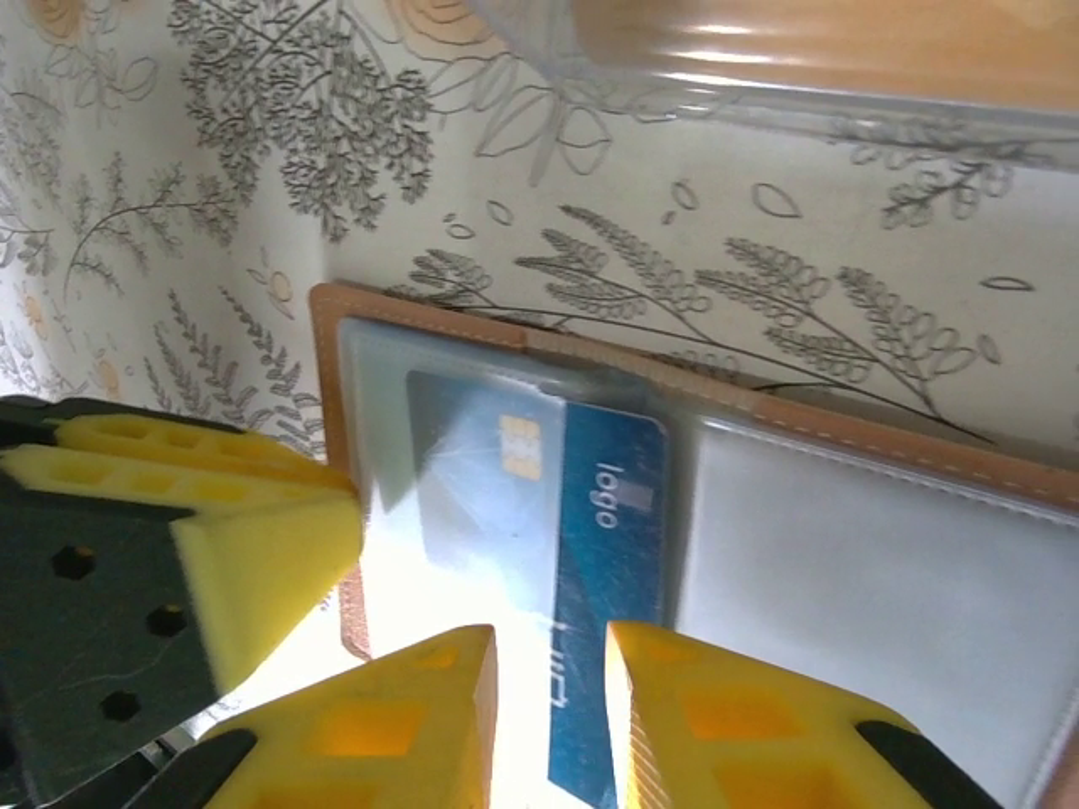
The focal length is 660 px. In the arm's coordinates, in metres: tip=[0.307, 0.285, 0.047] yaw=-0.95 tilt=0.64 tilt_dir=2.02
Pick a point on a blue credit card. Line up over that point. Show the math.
Blue credit card: at (574, 557)
Going straight down, the gripper lands at: (630, 579)
Offset right in the image ≈ -0.011 m
Offset up in the image ≈ 0.000 m
Image right, in the arm's axes = (cos(yaw), sin(yaw)) = (cos(-0.95), sin(-0.95)) = (0.582, -0.813)
Image up, in the arm's axes = (-sin(yaw), cos(yaw)) = (0.813, 0.582)
Move = offset right * image right + offset up * image up = -0.011 * (0.582, -0.813) + 0.000 * (0.813, 0.582) = (-0.006, 0.009) m
New position = tip + move = (0.307, 0.285) + (-0.006, 0.009) = (0.301, 0.294) m
Length of the move = sqrt((-0.006)^2 + 0.009^2) = 0.011 m
Lined up to begin with (within 0.02 m)? 0.011 < 0.02, so yes
